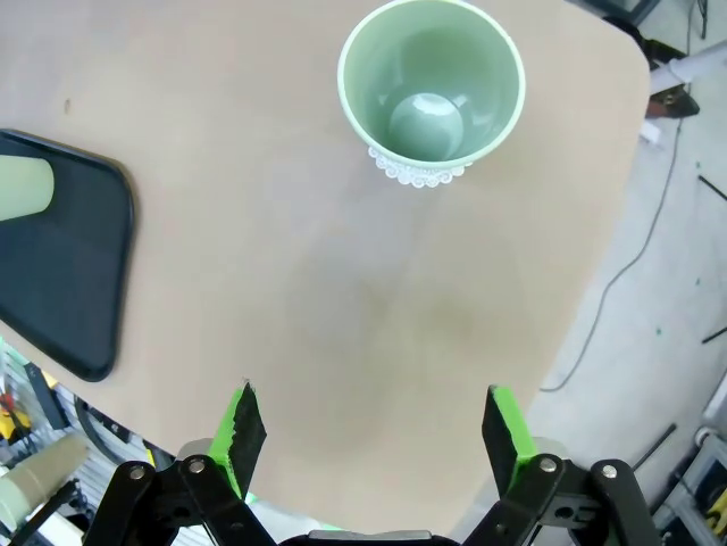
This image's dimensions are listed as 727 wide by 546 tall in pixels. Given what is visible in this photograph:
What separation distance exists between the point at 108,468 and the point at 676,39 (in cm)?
199.4

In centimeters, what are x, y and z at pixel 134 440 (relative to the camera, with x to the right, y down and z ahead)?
(-41.3, 27.5, 60.7)

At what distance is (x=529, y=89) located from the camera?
30.1 centimetres

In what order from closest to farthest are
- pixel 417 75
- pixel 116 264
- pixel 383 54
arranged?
pixel 383 54
pixel 417 75
pixel 116 264

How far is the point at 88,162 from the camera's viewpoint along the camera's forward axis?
0.357 m

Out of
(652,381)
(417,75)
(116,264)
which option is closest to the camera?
(417,75)

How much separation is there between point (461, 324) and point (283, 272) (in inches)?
6.47

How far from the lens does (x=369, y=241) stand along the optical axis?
0.348m

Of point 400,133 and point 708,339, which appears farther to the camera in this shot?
point 708,339

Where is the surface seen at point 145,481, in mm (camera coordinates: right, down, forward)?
(-53, 47, 81)

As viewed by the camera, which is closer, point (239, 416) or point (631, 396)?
point (239, 416)

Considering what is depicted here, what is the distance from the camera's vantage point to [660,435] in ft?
4.119

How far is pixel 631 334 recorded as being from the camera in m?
1.195

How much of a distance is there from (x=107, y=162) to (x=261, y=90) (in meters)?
0.178

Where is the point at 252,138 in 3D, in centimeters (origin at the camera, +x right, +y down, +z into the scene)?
(-10.4, -12.9, 34.0)

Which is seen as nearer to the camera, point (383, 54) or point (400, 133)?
point (383, 54)

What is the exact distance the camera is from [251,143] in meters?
0.341

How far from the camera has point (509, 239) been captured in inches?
13.07

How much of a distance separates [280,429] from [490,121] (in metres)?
0.342

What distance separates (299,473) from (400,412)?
0.447ft

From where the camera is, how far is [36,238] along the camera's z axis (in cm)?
39.1

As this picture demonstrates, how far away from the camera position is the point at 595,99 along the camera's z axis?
29.4 centimetres

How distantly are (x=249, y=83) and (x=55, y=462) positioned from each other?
734 mm
